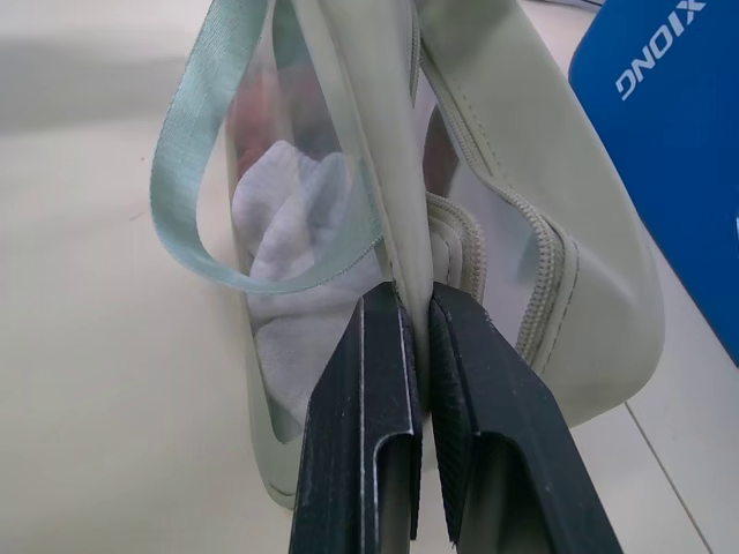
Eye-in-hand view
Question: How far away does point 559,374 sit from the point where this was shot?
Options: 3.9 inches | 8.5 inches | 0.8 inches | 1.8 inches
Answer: 3.9 inches

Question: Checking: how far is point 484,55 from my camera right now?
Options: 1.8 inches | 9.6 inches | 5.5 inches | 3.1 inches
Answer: 5.5 inches

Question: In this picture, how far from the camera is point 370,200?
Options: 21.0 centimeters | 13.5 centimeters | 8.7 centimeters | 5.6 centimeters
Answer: 8.7 centimeters

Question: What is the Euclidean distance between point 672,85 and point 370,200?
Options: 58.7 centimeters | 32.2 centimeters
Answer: 32.2 centimeters

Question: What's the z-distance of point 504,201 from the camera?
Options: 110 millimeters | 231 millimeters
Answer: 110 millimeters

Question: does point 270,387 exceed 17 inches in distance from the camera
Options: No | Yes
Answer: No

